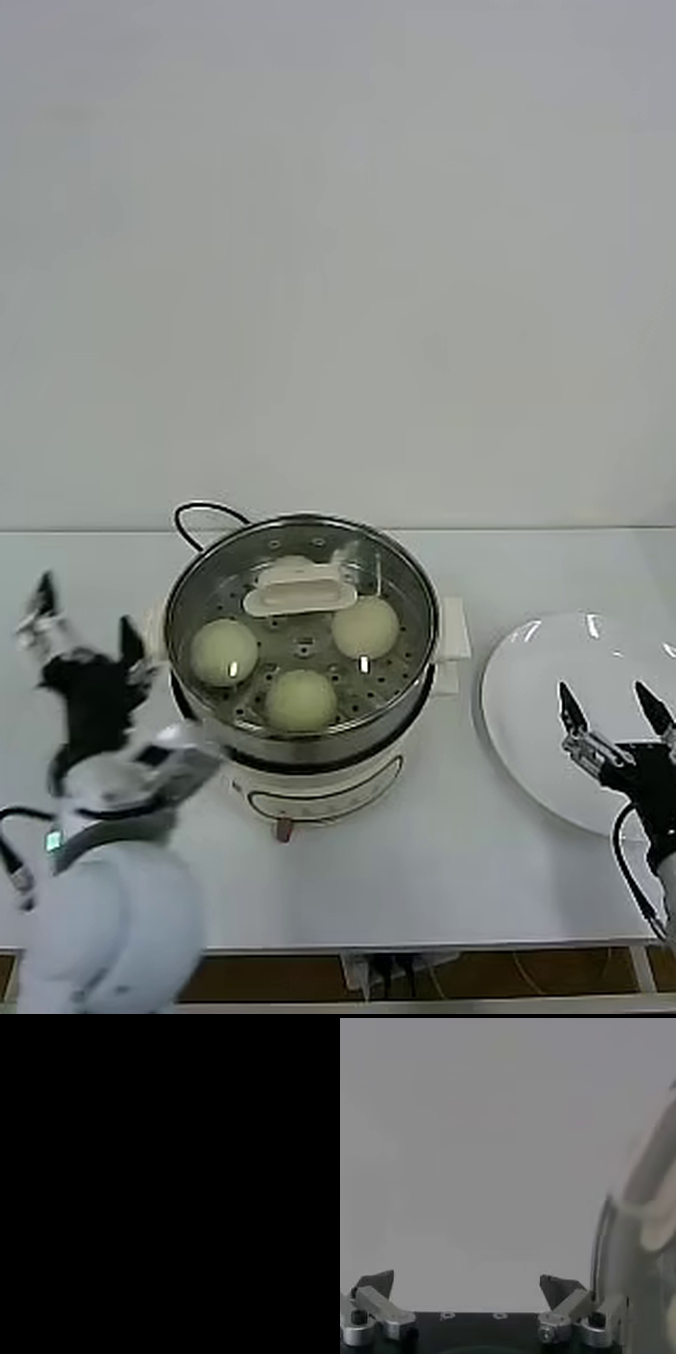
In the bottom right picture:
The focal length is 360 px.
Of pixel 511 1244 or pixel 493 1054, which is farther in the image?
pixel 511 1244

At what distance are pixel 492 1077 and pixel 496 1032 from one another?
0.195 feet

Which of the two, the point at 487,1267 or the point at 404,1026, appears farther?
the point at 487,1267

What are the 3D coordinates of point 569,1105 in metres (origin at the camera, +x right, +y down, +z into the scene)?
(0.087, -0.119, 0.560)

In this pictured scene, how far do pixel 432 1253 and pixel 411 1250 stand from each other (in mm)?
34

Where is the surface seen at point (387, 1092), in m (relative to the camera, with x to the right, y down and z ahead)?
(-0.184, -0.144, 0.533)

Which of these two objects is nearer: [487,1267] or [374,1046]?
[374,1046]

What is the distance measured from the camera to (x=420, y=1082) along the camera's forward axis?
1.744ft

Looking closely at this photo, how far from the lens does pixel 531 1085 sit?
1.794 feet

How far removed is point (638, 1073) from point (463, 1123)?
0.845ft

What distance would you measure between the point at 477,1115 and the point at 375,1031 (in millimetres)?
193

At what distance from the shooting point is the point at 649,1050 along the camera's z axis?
21.16 inches

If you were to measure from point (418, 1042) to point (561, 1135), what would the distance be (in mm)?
254

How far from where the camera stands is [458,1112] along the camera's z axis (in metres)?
0.551

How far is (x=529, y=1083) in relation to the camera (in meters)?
0.545

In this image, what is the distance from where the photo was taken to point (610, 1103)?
22.15 inches

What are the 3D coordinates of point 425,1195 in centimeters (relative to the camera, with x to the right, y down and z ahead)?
(-13.2, 1.5, 56.0)

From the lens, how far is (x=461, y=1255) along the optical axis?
22.58 inches

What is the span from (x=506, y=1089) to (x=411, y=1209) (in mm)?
234

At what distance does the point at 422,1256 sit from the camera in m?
0.568

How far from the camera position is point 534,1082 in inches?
21.45
